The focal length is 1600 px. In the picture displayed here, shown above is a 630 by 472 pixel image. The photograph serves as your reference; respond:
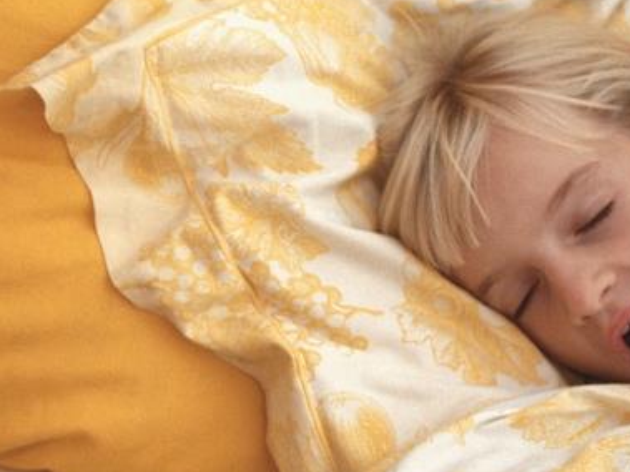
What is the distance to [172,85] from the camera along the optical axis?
1042 mm

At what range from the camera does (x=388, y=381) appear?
1.03 meters

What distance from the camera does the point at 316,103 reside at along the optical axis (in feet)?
3.57

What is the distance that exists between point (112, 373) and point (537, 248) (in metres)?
0.30

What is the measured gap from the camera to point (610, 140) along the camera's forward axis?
3.66ft

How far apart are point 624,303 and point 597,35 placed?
22 centimetres

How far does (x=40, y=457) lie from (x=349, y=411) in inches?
8.1

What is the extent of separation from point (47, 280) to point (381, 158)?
259 mm

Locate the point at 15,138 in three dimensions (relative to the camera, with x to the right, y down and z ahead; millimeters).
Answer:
(-196, -63, 1054)

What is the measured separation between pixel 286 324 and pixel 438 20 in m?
0.29

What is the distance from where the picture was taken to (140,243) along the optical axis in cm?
106

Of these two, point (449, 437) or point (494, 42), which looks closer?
point (449, 437)

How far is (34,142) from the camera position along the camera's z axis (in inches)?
41.6

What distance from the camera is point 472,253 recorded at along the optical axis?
3.62 feet

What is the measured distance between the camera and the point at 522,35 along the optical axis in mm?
1153

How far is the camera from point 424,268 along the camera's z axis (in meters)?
1.09

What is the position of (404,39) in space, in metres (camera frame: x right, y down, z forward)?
(0.07, -0.14, 1.19)

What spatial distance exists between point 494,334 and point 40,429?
31 centimetres

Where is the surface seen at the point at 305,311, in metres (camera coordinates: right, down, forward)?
(-0.01, 0.05, 1.04)
